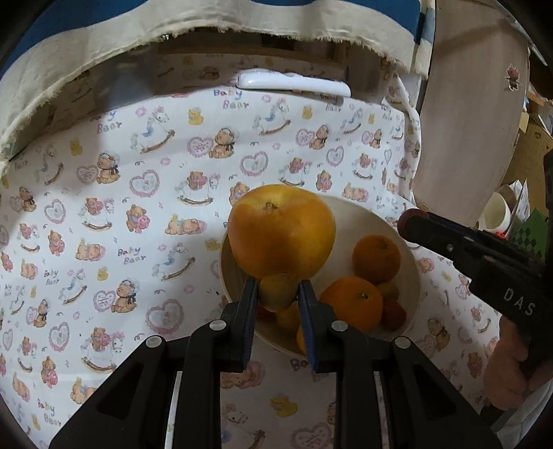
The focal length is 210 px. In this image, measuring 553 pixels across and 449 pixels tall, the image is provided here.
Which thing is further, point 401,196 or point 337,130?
point 401,196

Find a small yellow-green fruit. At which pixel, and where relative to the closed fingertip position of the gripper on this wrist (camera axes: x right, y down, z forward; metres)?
(277, 292), offset (0.001, -0.001, -0.018)

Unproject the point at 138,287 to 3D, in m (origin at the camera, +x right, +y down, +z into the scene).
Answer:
(-0.131, 0.054, 0.169)

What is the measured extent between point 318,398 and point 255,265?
0.363 ft

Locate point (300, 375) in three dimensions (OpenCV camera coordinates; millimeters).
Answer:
(18, 108, 130)

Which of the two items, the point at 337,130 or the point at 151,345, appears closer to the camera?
the point at 151,345

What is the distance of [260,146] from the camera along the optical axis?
238 millimetres

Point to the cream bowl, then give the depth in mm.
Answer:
(409, 256), 194 mm

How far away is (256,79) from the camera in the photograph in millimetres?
183

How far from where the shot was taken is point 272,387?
122mm

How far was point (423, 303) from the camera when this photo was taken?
0.18 meters

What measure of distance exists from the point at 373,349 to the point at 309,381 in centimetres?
8.9

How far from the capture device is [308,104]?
0.22m

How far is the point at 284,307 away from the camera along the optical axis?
114 millimetres

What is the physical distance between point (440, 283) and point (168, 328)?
31.3 centimetres

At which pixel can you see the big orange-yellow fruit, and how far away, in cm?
[281,230], 13.5 cm

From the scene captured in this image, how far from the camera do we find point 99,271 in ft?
0.56

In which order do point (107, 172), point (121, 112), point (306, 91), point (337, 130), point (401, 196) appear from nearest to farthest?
1. point (121, 112)
2. point (107, 172)
3. point (306, 91)
4. point (337, 130)
5. point (401, 196)

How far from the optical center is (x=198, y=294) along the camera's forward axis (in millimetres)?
173

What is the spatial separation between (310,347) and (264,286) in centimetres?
4.8
